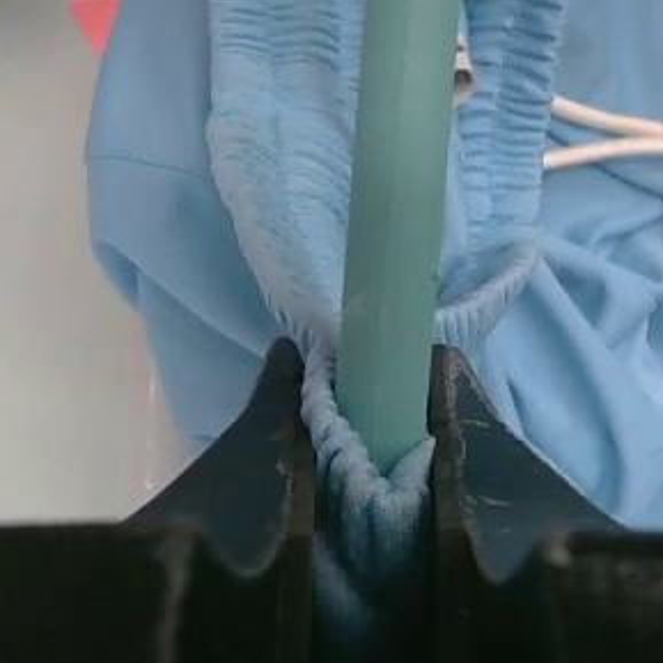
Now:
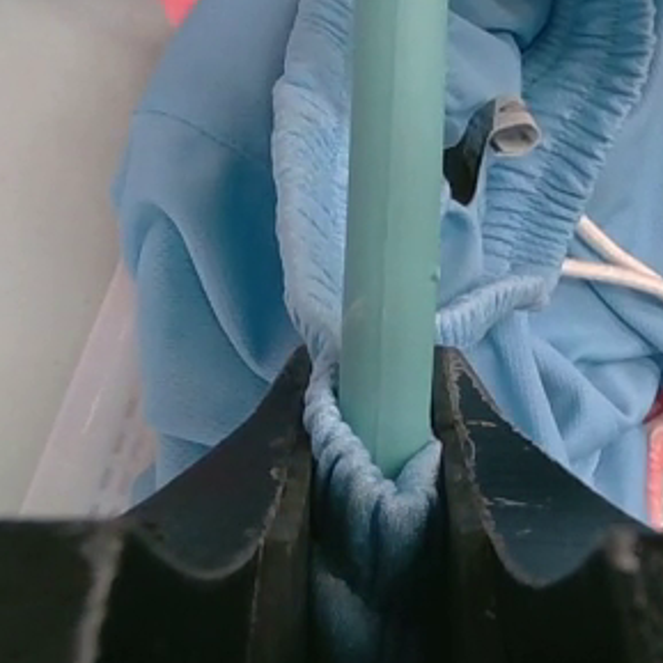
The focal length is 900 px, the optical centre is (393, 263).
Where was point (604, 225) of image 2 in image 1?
[588, 100]
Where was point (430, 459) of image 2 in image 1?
moved
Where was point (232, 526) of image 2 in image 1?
on the gripper
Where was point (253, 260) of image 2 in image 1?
[229, 270]
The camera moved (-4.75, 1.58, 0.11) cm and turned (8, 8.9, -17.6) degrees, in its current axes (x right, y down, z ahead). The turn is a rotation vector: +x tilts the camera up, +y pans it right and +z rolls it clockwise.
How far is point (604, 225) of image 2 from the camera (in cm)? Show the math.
Match in image 1: (588, 100)
Lens distortion: small
Corrected for the turn = (588, 100) rotated by (-8, -8.9, 17.6) degrees = (465, 271)
Parallax in x = 465 - 604 = -139 px
Pixels from centre = 465 - 393 = 72 px
Depth = (focal length * move right - pixels from centre * move ahead) / parallax = (900 * (-4.75) - 72 * 0.11) / (-139) = (-4275 - 7.92) / (-139) = -4282.92 / (-139) = 30.8 cm
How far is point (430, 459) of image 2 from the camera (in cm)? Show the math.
Match in image 1: it moved, so can't triangulate
Depth ~ 10.2 cm
